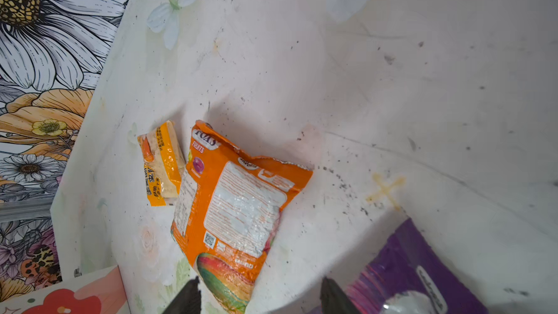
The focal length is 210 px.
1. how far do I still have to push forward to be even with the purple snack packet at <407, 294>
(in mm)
8 mm
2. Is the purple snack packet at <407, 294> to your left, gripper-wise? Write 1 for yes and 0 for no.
0
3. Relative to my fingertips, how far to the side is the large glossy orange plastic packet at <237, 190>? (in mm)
Left: 16 mm
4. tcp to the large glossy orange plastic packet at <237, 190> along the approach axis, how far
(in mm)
88 mm
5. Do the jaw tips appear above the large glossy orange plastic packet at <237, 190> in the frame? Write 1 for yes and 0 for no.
0
